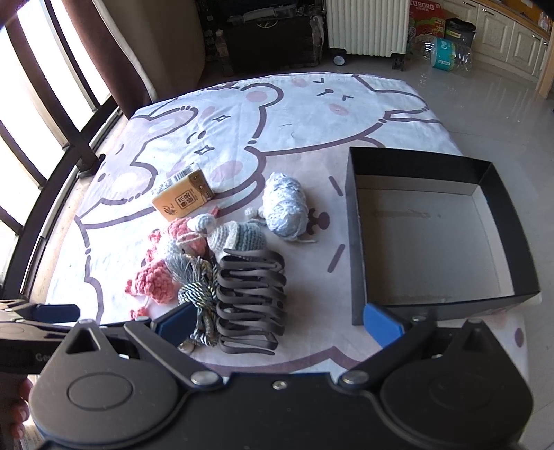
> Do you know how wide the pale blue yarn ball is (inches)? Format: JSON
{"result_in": 1.9}
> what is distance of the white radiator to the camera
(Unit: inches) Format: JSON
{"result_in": 28.7}
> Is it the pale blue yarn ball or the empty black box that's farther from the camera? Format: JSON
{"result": "pale blue yarn ball"}
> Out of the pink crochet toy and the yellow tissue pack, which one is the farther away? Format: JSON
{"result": "yellow tissue pack"}
